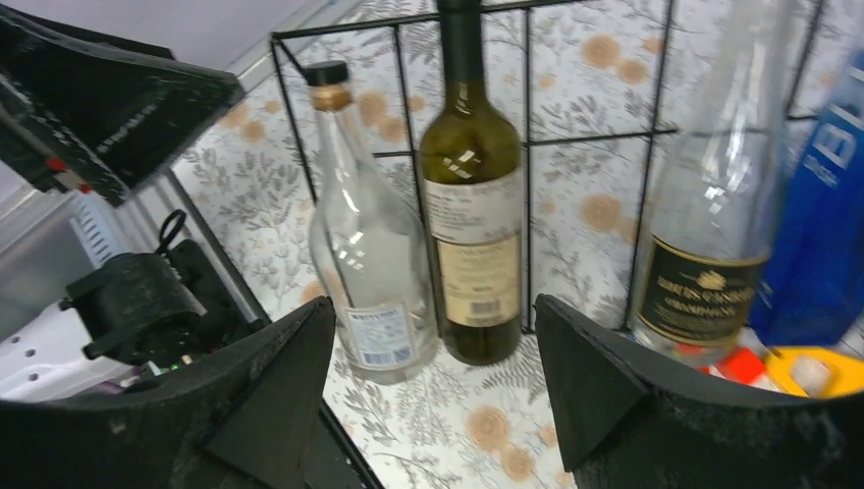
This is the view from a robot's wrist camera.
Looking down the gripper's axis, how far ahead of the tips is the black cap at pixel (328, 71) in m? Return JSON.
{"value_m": 0.171}
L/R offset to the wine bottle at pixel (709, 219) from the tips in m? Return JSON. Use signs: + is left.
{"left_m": -0.182}
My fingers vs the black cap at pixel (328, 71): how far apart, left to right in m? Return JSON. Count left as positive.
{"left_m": 0.065}
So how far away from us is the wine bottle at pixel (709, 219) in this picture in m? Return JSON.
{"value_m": 0.290}
